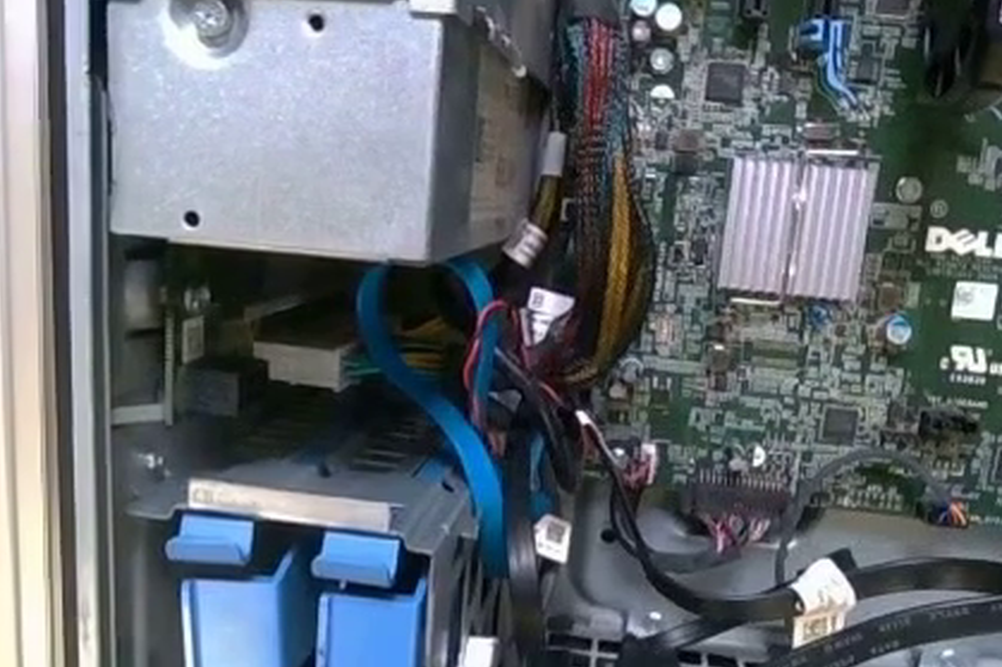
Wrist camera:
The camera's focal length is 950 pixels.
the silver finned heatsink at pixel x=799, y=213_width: 0.04m
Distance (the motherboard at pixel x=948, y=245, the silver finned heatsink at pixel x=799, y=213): 0.05m
